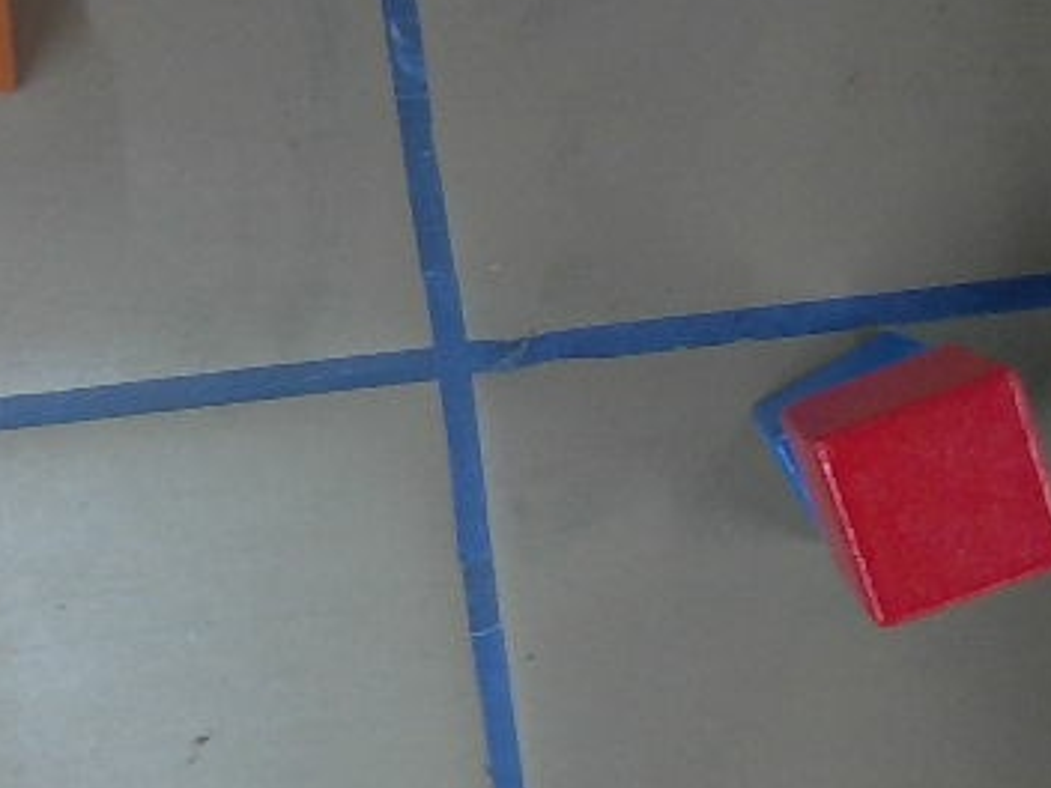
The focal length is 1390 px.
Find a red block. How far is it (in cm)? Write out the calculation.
Location: (924, 467)
Opposite edges: (823, 521), (1036, 444)
Span in pixels = √((1036 - 823)² + (521 - 444)²) = 226 px
Physical span ≈ 5.1 cm
Depth = focal length · physical span / span in pixels = 1390 · 5.1 / 226 = 31.4 cm
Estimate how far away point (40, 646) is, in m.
0.430
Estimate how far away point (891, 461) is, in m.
0.315
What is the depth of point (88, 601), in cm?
42.7
